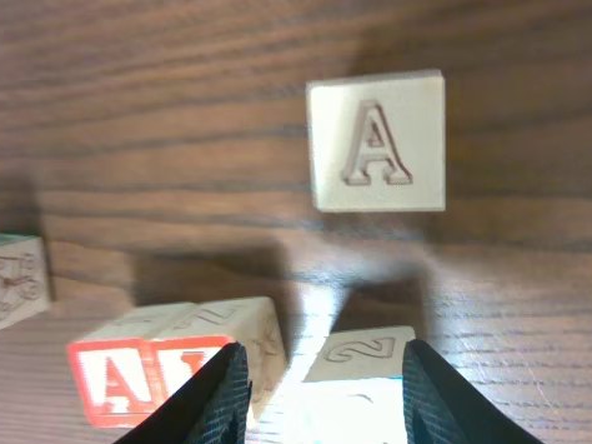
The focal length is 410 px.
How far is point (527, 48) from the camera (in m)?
0.106
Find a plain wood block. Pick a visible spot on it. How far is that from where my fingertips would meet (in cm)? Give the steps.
Where the fingertips would meet: at (318, 372), depth ≈ 9.5 cm
Plain wood block: at (377, 113), depth ≈ 9.0 cm
Forward = object depth - fingertip depth = 9.0 - 9.5 = -0.5 cm
Right of the fingertips ≈ 1.3 cm
Down from the fingertips ≈ -5.9 cm
Distance = √(forward² + right² + down²) = √((-0.5)² + 1.3² + (-5.9)²) = 6.1 cm
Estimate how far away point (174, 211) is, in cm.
14.4
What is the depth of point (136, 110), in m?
0.141
